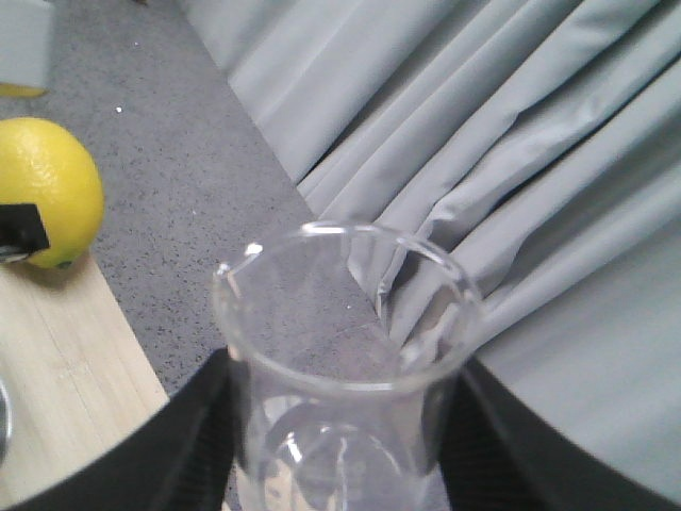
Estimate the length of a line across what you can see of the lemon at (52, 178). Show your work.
Real size ~ 8.0 cm
Edge pixels: (52, 122), (52, 266)
Size in pixels = 266 - 122 = 144 px
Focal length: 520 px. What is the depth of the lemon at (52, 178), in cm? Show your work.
Distance from the camera = focal length * real size / size in pixels = 520 * 8.0 / 144 = 28.9 cm
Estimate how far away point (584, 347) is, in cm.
52.1
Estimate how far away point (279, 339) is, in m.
0.120
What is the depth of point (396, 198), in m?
0.601
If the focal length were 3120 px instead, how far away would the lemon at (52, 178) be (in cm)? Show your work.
Distance from the camera = focal length * real size / size in pixels = 3120 * 8.0 / 144 = 173.3 cm
